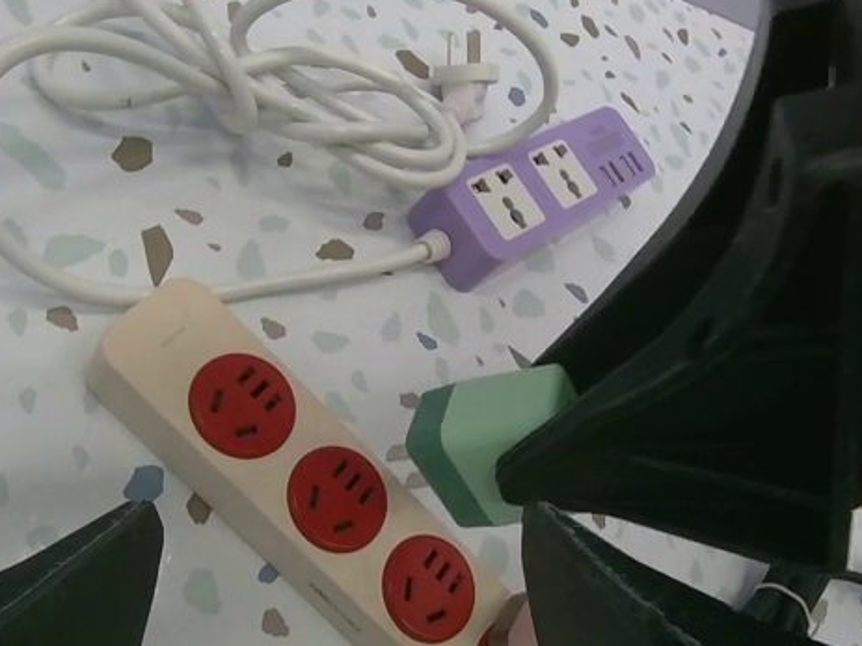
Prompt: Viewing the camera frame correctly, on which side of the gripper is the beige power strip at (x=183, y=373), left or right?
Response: left

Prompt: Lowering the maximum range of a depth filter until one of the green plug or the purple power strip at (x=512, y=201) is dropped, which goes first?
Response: the purple power strip

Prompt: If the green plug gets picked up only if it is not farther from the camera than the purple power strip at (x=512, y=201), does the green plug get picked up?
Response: yes

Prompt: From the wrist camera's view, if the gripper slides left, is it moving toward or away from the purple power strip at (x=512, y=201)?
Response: away from

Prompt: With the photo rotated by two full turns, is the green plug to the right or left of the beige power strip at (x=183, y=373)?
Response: right

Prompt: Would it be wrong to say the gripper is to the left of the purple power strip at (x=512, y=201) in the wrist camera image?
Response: no

